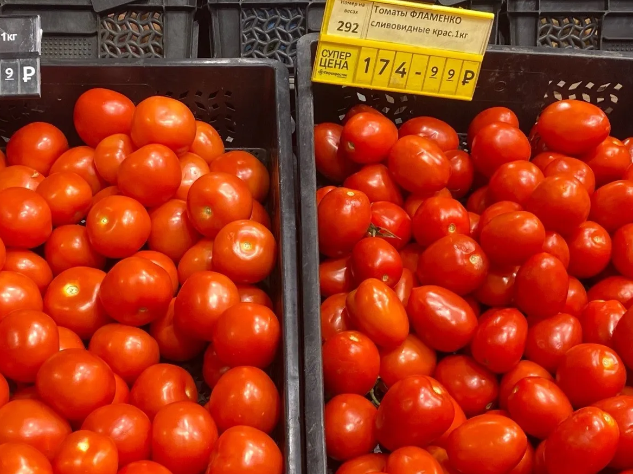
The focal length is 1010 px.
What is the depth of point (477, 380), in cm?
83.9
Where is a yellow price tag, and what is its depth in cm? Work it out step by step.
Pixel: (401, 46)
Edges: (319, 37), (484, 53)
Size in the image = √((484 - 319)² + (53 - 37)²) = 166 px
True size ≈ 16.3 cm
Depth = focal length × true size / size in the image = 1010 × 16.3 / 166 = 99.2 cm
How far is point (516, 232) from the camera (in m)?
0.854
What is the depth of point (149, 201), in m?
0.935
